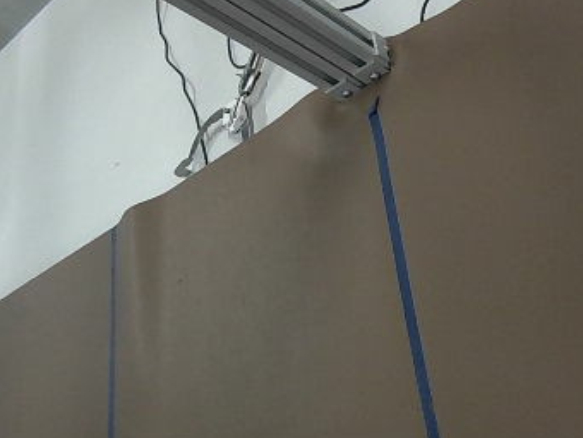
**how far between the point at (93, 54) and the point at (90, 165)
[centimetres] Just the number.**
22

**How much distance separates the camera from the point at (64, 67), in centimetres? Just the number.**
144

**How far is the point at (90, 165) from where the picture was taken, in centimetres? Just the number.**
126

**How far is the point at (90, 222) away from the point at (438, 129), in centimetres? Just the number.**
72

**Please report the distance between the lens and the point at (93, 54). [centimetres] Just the number.**
137

